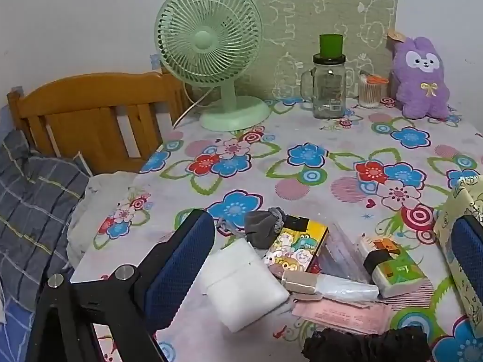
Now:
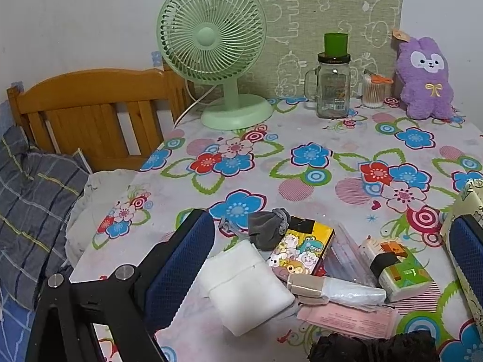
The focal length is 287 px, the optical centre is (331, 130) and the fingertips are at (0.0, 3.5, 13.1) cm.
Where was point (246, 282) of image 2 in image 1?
[243, 279]
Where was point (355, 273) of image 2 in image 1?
[349, 269]
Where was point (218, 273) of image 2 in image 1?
[215, 271]
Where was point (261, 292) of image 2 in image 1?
[257, 289]
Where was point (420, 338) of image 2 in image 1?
[412, 333]
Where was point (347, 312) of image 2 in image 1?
[341, 308]
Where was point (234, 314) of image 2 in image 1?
[231, 311]
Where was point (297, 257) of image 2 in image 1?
[292, 255]
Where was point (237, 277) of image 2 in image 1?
[234, 275]
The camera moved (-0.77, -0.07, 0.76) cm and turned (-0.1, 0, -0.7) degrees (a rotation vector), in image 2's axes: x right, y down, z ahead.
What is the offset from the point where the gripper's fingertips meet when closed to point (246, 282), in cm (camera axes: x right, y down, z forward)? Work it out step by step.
Match in image 1: (243, 279)
Lens distortion: too large to triangulate
Depth: about 24.1 cm
Right of the camera: about -8.2 cm
Down from the camera: about 14.7 cm
Offset = (right, down, depth) - fingertips = (-8.2, 14.7, 24.1) - (0.0, 3.5, 13.1) = (-8.2, 11.2, 11.0) cm
Between the fingers? no
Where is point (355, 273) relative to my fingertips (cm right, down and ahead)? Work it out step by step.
Match in image 1: (349, 269)
Lens distortion: too large to triangulate
Depth: about 27.0 cm
Right of the camera: about 2.5 cm
Down from the camera: about 14.7 cm
Offset = (right, down, depth) - fingertips = (2.5, 14.7, 27.0) - (0.0, 3.5, 13.1) = (2.5, 11.2, 13.9) cm
Between the fingers? no
